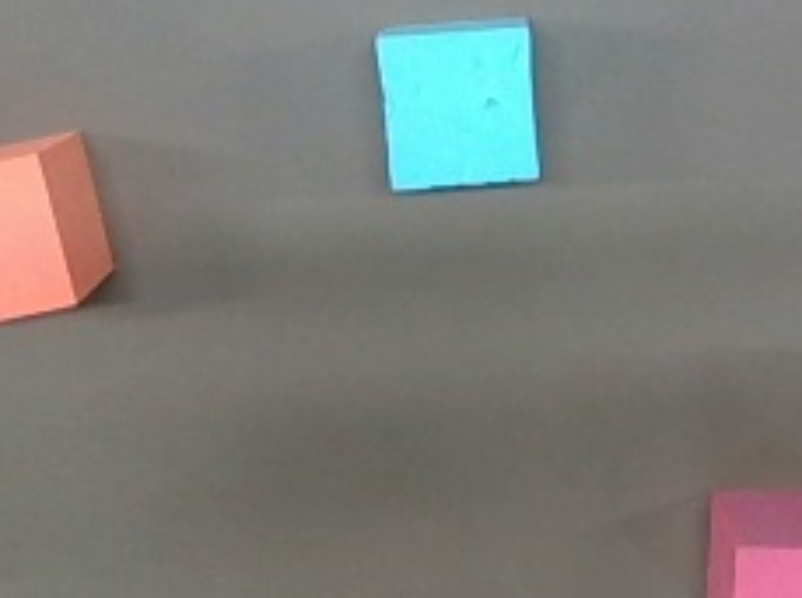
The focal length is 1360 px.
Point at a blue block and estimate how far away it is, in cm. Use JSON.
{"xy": [457, 82], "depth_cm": 51.6}
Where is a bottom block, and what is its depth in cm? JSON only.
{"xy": [789, 554], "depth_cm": 55.7}
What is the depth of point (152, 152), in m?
0.579
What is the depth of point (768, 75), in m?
0.577
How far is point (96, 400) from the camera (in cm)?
60.0
